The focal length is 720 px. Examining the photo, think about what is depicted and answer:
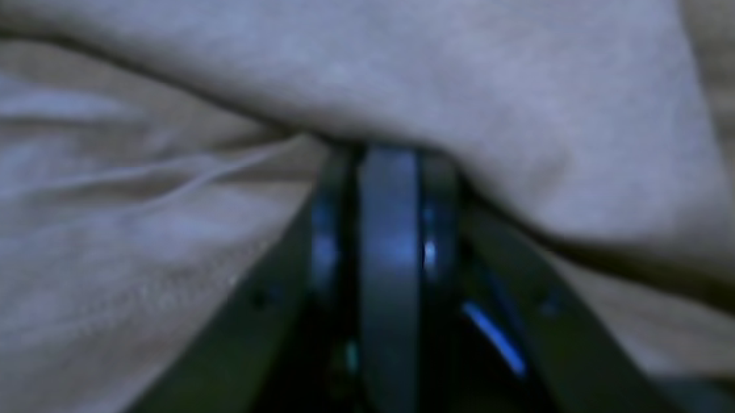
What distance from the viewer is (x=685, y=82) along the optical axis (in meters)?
0.098

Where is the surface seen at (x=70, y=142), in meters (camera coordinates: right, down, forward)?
(-0.052, -0.011, 0.130)

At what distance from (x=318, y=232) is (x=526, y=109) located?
0.035 m

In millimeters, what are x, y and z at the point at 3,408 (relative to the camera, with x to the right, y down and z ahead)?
(-60, 33, 121)

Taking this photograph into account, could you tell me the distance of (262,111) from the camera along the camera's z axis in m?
0.119

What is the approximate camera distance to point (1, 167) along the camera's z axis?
13.0 centimetres

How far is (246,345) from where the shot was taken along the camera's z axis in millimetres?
76

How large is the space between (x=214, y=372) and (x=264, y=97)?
2.20 inches

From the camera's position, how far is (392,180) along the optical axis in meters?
0.099

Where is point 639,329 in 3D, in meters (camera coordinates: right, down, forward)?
(0.039, 0.018, 0.102)

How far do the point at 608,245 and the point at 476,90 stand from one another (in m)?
0.029

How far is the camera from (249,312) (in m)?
0.082

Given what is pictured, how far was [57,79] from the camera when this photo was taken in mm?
132

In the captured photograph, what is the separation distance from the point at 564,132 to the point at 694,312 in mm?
32

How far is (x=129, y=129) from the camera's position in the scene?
5.06 inches

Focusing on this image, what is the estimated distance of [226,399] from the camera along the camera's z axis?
6.8cm
